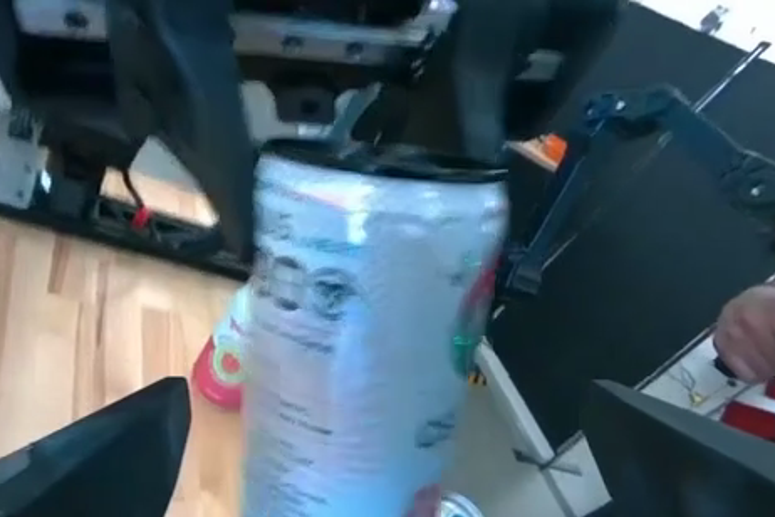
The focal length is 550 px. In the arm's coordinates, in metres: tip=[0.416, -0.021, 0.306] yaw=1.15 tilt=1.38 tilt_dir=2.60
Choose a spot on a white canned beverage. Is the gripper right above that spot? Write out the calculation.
White canned beverage: at (379, 234)
Spot straight below the gripper: (294, 515)
Gap right in the picture ~ -0.017 m, ignoring height (the point only appears right of the landing spot because of the viewpoint)
Gap up in the picture ~ 0.015 m
Picture right, in the arm's axes = (cos(yaw), sin(yaw)) = (cos(1.15), sin(1.15)) = (0.408, 0.913)
Picture up, in the arm's axes = (-sin(yaw), cos(yaw)) = (-0.913, 0.408)
Move = gap right * picture right + gap up * picture up = -0.017 * (0.408, 0.913) + 0.015 * (-0.913, 0.408) = (-0.021, -0.009) m
Goal = tip + move = (0.416, -0.021) + (-0.021, -0.009) = (0.395, -0.030) m
Distance to move = sqrt((-0.021)**2 + (-0.009)**2) = 0.023 m
Lined up (within 0.02 m)? 0.023 >= 0.02, so no
